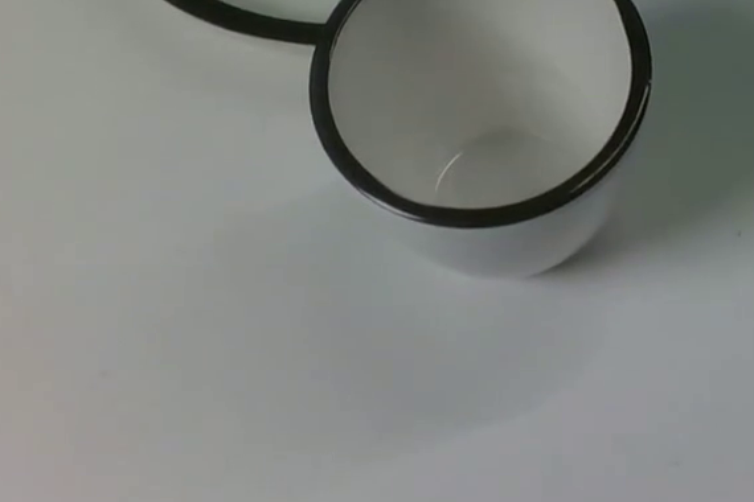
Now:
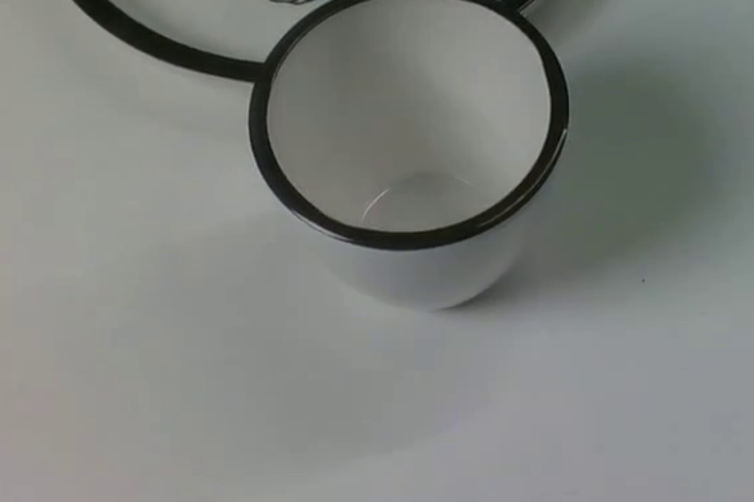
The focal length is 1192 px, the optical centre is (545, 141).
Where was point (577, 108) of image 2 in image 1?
[659, 58]
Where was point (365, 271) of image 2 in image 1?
[443, 248]
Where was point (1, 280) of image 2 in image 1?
[74, 265]
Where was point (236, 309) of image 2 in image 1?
[313, 285]
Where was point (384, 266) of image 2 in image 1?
[461, 243]
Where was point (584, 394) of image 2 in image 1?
[681, 360]
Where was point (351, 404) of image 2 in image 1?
[437, 380]
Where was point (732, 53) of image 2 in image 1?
out of view
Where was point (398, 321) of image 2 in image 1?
[482, 290]
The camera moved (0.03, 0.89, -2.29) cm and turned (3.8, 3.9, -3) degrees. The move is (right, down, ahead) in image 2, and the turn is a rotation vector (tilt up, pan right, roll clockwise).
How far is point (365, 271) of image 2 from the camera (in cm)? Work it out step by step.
In image 1: (443, 248)
Lens distortion: small
With the camera's turn undone = (443, 248) rotated by (-3.8, -3.9, 3) degrees = (352, 322)
Parallax in y = 322 − 271 = 51 px
Pixels from centre = 322 − 141 = 181 px
Depth = (focal length × move down − pixels from centre × move ahead) ÷ parallax = (1192 × 0.89 − 181 × (-2.29)) ÷ 51 = (1060.88 − (-414.49)) ÷ 51 = 1475.37 ÷ 51 = 28.9 cm
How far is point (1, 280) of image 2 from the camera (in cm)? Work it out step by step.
In image 1: (74, 265)
Lens distortion: small
With the camera's turn undone = (74, 265) rotated by (-3.8, -3.9, 3) degrees = (-35, 323)
Parallax in y = 323 − 280 = 43 px
Pixels from centre = 323 − 141 = 182 px
Depth = (focal length × move down − pixels from centre × move ahead) ÷ parallax = (1192 × 0.89 − 182 × (-2.29)) ÷ 43 = (1060.88 − (-416.78)) ÷ 43 = 1477.66 ÷ 43 = 34.4 cm
